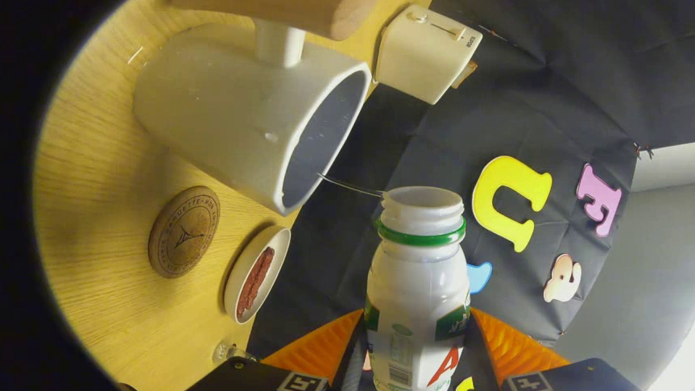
- depth to the large white cylindrical cup seen at column 245, row 114: 4 inches
- Distance (the printed label seen at column 401, row 351, the large white cylindrical cup seen at column 245, row 114): 5 inches
- estimated 3D distance, the point at column 556, row 172 to the point at column 411, row 13: 36 inches
- depth order the point at column 546, row 171 vs the printed label seen at column 401, row 351 - farther: the point at column 546, row 171
- distance between the point at column 630, row 293 and the point at column 546, row 171: 52 inches
- the point at column 316, row 309 camera depth: 30 inches
